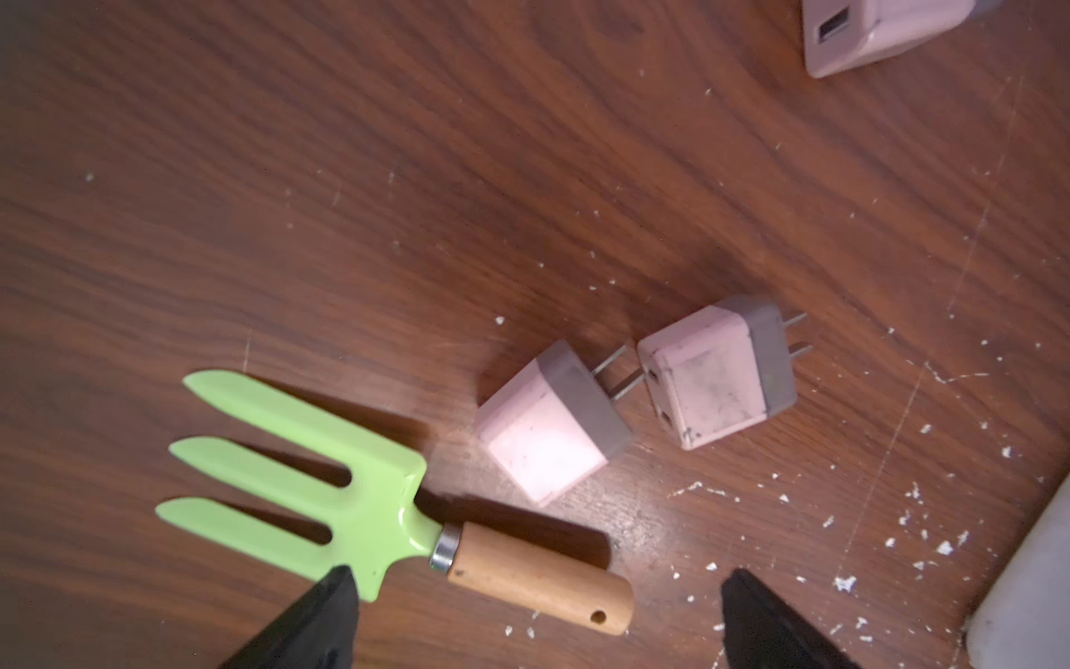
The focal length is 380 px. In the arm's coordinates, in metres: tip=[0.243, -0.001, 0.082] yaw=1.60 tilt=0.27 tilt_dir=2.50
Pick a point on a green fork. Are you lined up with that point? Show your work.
Green fork: at (380, 531)
Going straight down, the gripper lands at: (515, 473)
Gap right in the picture: about -0.052 m
Gap up in the picture: about -0.025 m
Picture right, in the arm's axes = (cos(yaw), sin(yaw)) = (cos(1.60), sin(1.60)) = (-0.029, 1.000)
Picture up, in the arm's axes = (-sin(yaw), cos(yaw)) = (-1.000, -0.029)
Move = gap right * picture right + gap up * picture up = -0.052 * (-0.029, 1.000) + (-0.025) * (-1.000, -0.029) = (0.027, -0.051) m
Goal = tip + move = (0.243, -0.001) + (0.027, -0.051) = (0.270, -0.052) m
Distance to move = sqrt(0.027^2 + (-0.051)^2) = 0.058 m
Lined up (within 0.02 m)? 0.058 >= 0.02, so no
